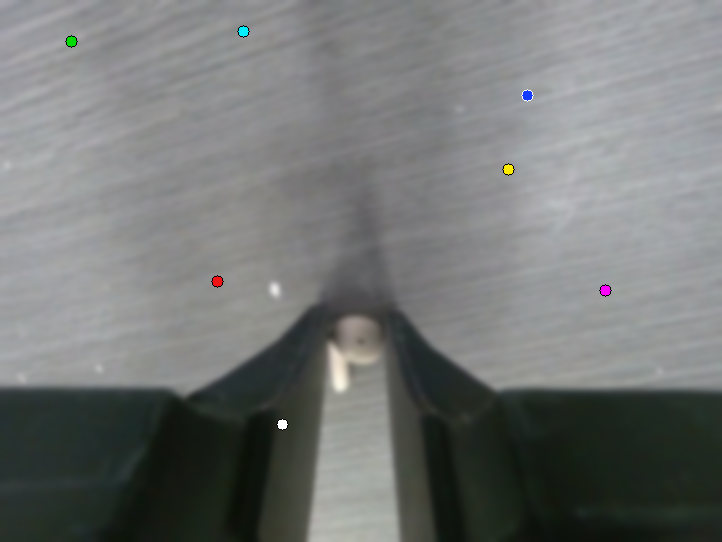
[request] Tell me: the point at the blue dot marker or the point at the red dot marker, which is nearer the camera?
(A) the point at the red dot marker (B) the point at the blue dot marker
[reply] B
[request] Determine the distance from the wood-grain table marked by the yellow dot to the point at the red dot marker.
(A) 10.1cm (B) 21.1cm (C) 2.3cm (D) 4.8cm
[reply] A
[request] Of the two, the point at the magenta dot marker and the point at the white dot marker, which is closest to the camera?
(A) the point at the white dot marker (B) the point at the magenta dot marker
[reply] A
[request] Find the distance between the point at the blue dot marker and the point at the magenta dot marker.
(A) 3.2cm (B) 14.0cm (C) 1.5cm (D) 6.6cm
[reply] D
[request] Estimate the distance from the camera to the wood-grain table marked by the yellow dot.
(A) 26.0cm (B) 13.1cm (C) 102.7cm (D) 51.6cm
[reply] B
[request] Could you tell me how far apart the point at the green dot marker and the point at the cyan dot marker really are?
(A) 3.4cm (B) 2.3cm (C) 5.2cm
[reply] C
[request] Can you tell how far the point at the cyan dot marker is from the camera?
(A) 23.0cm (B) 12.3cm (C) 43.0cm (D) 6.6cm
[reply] B
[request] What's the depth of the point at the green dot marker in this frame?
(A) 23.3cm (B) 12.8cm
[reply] B
